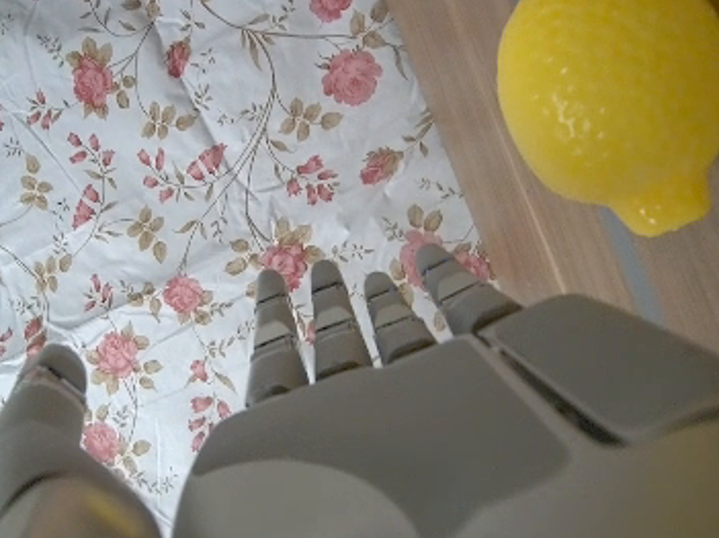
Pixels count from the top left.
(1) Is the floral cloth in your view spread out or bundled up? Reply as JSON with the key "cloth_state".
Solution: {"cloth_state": "spread out"}
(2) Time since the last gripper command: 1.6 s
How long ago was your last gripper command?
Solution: 1.6 seconds ago.
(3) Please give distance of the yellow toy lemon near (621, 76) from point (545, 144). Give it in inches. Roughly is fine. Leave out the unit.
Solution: 1
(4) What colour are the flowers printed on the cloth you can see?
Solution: The flowers on the cloth are pink.
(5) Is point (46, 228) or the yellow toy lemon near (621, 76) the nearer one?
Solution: yellow toy lemon near (621, 76)
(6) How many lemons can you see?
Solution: Just one.
